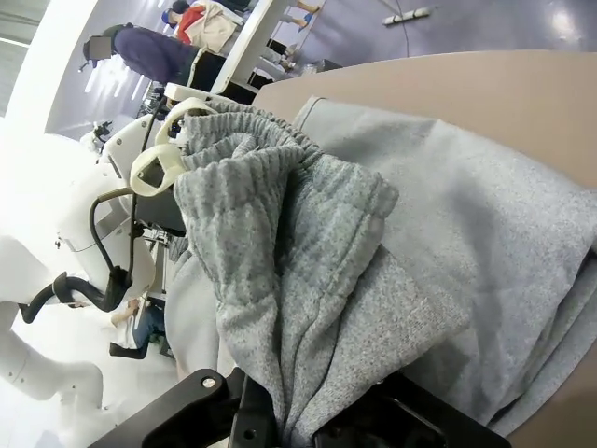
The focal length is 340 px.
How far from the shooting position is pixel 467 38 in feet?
4.36

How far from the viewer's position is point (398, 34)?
6.225 ft

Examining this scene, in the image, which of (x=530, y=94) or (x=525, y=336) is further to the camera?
(x=530, y=94)

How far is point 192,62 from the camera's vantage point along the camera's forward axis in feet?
7.08

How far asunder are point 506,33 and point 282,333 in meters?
1.66

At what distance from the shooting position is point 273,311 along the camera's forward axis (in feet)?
0.31

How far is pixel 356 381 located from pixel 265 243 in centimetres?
4.7

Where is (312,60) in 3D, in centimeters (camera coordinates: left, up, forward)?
(-14.9, 177.7, 316.8)

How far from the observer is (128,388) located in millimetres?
2808

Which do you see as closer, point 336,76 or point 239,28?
point 336,76

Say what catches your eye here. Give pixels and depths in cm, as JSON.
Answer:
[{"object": "grey fabric", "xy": [307, 271], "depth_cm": 9.6}]

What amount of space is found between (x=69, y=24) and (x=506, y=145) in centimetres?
457.7

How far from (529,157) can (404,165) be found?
0.319 feet

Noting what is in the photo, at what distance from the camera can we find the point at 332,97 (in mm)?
365

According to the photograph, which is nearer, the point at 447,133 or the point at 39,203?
the point at 447,133

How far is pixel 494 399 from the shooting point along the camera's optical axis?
12.1 cm

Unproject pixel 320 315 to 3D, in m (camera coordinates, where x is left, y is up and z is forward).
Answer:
(-0.006, -0.022, 0.090)

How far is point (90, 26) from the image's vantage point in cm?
313.0
